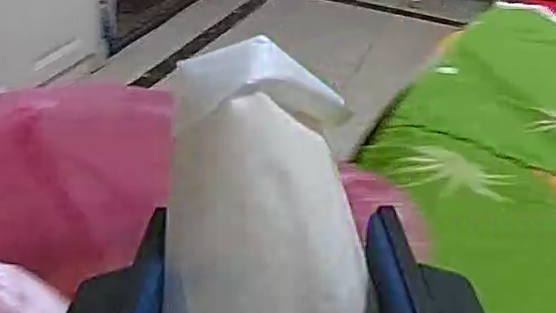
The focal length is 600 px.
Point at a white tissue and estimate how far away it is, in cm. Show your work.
Location: (269, 283)
Edge pixels: (166, 233), (349, 210)
Apparent size = √((349 − 166)² + (233 − 210)²) = 184 px
Actual size ≈ 3.3 cm
Distance from the camera = focal length × actual size / apparent size = 600 × 3.3 / 184 = 10.8 cm
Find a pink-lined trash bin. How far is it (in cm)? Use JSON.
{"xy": [59, 177], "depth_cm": 30.4}
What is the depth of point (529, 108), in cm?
41.0
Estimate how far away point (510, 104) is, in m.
0.41
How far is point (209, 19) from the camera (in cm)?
256.7
